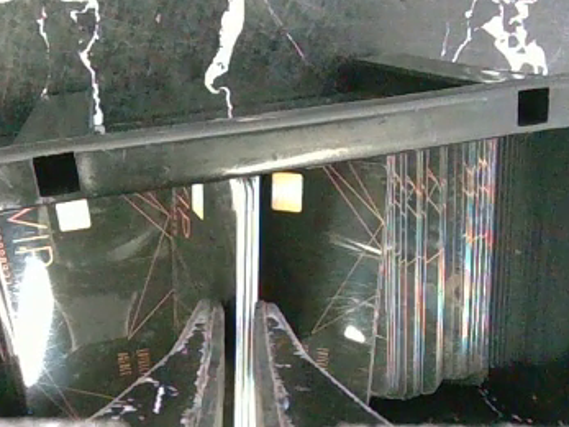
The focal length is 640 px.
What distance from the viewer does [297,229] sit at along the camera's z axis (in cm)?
16.1

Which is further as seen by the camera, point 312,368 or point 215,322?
point 215,322

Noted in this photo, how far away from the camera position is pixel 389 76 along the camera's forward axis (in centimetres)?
17.8

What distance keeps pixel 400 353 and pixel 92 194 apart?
11.0 cm

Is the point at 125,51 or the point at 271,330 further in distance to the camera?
the point at 125,51

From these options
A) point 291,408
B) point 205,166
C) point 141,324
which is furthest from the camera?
point 141,324

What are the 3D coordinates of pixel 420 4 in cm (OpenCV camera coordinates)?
(4.0, -6.2, 19.6)

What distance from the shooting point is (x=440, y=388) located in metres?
0.196

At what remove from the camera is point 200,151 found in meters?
0.111

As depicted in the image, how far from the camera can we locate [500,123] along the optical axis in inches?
5.09

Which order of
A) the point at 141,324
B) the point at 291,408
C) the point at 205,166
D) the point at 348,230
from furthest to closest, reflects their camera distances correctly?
the point at 141,324, the point at 348,230, the point at 205,166, the point at 291,408

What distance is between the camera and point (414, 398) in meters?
0.190

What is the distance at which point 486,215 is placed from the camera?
0.605 feet

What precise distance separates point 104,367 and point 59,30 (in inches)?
3.72

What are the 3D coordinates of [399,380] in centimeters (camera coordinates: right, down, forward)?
(3.3, 4.8, 18.7)

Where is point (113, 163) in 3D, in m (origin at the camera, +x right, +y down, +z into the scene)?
(-0.029, -0.008, 0.107)

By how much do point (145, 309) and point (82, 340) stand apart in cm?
2.0

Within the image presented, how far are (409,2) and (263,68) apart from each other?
0.048 m

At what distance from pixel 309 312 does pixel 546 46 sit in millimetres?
120

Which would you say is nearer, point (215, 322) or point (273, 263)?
point (215, 322)

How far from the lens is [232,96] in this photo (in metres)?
0.188

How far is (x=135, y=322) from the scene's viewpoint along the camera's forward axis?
0.183 m

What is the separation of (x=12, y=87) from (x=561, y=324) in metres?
0.158
